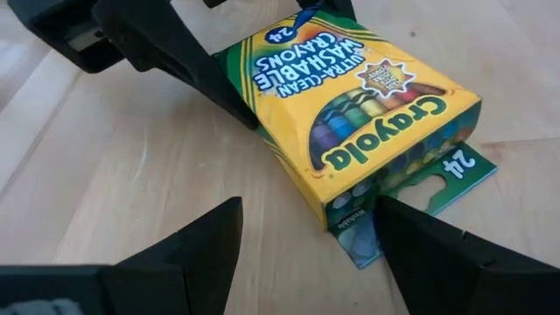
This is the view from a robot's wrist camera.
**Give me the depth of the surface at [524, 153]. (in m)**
Maybe 0.11 m.

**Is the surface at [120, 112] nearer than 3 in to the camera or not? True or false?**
false

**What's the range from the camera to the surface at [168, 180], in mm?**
Close to 134 mm.

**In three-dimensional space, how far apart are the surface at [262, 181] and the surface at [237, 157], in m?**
Close to 0.02 m.

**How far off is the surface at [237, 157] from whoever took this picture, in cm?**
It's 14 cm away.

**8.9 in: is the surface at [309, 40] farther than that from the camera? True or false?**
false

